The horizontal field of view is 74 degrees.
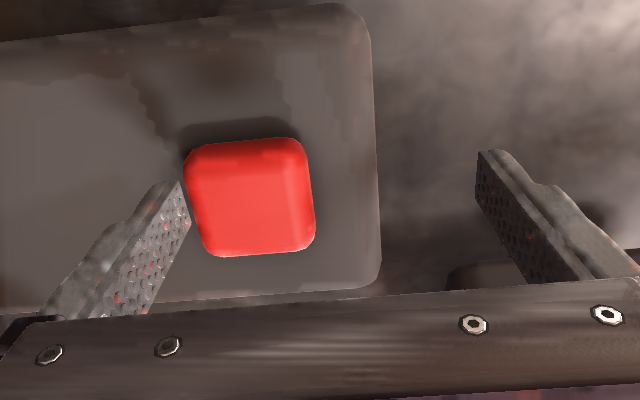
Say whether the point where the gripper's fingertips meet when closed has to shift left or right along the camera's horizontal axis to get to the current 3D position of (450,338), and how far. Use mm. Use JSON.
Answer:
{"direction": "right", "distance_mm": 17}

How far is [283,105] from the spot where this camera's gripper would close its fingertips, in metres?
0.047

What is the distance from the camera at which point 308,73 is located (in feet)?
0.588

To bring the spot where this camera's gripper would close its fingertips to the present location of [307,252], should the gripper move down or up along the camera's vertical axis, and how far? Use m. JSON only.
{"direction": "down", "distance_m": 0.032}

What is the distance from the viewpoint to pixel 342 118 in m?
0.189

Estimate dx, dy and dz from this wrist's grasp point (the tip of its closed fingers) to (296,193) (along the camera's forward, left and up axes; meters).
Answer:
(0.020, 0.013, -0.002)

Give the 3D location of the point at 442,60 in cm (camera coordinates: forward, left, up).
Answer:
(24.1, -6.9, 7.8)

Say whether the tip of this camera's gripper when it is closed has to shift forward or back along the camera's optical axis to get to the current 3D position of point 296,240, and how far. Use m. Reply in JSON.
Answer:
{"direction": "forward", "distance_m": 0.031}

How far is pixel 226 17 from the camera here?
0.191 metres

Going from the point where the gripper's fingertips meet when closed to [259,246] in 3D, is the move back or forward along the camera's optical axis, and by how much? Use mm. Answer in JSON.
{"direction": "forward", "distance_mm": 33}

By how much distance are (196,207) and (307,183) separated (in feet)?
0.164

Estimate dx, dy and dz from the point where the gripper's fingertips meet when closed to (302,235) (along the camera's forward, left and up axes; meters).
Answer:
(0.031, 0.011, -0.020)

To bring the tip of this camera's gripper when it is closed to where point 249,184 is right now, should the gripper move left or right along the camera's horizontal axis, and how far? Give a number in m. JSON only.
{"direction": "left", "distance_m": 0.033}

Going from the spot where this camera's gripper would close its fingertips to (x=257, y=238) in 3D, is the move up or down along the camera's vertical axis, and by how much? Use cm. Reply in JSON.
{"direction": "down", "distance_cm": 2.2}

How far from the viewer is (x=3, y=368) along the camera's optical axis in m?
0.072

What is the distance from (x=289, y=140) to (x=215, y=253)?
0.064 meters

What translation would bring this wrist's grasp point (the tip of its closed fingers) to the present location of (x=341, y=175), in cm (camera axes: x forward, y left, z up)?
(3.8, -0.7, 0.7)

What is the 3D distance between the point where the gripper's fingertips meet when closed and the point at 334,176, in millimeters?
40

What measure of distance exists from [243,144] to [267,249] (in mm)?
50

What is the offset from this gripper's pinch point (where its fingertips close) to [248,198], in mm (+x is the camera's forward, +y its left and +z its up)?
(20, 34, -4)
